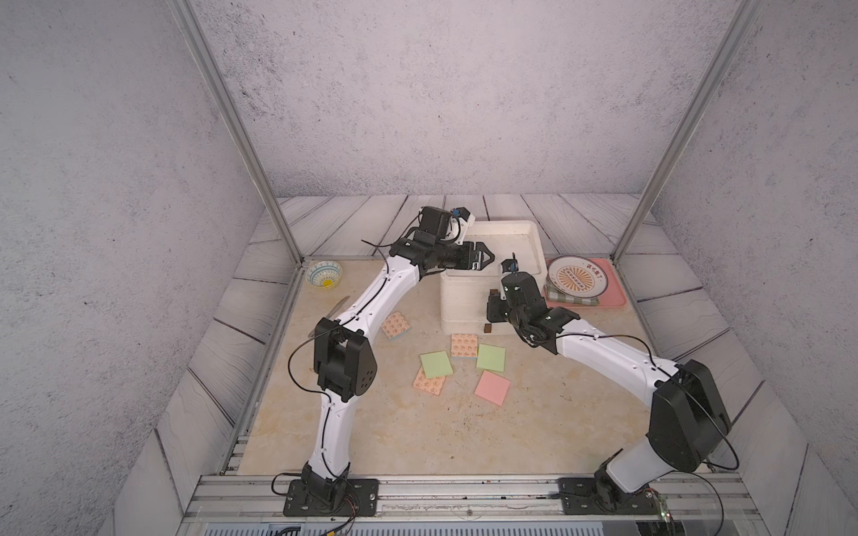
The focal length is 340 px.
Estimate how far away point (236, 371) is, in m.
0.905
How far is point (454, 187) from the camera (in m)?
1.071
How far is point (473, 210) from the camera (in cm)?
112.7
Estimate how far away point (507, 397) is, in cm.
90.0
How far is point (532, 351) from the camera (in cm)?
98.9
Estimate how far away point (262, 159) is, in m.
0.986
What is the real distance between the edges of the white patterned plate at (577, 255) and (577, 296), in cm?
16.1
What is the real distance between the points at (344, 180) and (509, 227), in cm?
52.6
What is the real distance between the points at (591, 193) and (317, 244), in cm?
95.8
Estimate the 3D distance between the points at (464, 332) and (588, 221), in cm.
59.0
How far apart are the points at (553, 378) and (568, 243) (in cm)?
53.3
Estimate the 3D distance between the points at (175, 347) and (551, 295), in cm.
100.2
